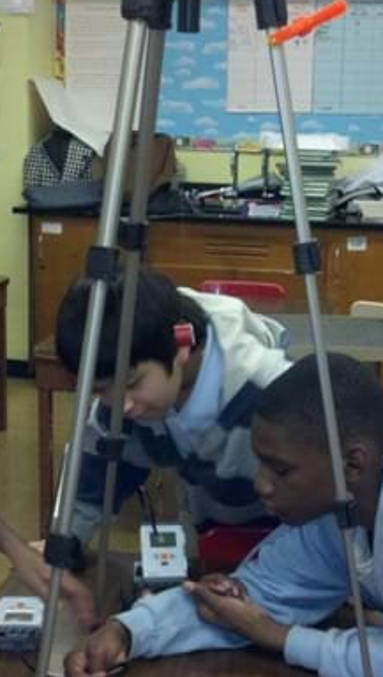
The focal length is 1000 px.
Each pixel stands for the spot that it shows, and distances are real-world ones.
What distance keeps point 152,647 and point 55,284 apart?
3738mm

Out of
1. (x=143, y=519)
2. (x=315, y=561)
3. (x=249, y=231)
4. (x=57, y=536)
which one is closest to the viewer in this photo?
(x=57, y=536)

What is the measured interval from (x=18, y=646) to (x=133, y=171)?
0.60m

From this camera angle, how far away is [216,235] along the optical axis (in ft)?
14.6

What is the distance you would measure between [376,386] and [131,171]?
43 centimetres

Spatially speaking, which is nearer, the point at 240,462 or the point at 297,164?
the point at 297,164

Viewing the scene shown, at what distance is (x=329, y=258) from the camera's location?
454cm

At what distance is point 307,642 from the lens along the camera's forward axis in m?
1.18

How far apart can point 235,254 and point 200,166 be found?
2.97 feet

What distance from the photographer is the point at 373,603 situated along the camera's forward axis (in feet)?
4.31

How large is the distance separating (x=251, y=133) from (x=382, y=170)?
74cm

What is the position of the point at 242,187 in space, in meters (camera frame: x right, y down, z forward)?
(0.24, -0.71, 4.73)

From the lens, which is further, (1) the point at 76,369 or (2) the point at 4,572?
(2) the point at 4,572

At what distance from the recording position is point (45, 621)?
0.98 metres

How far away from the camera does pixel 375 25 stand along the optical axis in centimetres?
487

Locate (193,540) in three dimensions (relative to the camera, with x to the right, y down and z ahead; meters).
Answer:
(0.00, 0.32, 1.58)

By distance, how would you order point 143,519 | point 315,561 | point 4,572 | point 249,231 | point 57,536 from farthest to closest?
point 249,231, point 4,572, point 143,519, point 315,561, point 57,536

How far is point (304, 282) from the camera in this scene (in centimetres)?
117

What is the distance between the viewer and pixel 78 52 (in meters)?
5.12

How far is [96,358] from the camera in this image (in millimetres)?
1060

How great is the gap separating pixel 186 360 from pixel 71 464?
2.03 feet

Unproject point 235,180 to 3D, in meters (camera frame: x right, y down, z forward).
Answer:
(0.22, -0.78, 4.97)
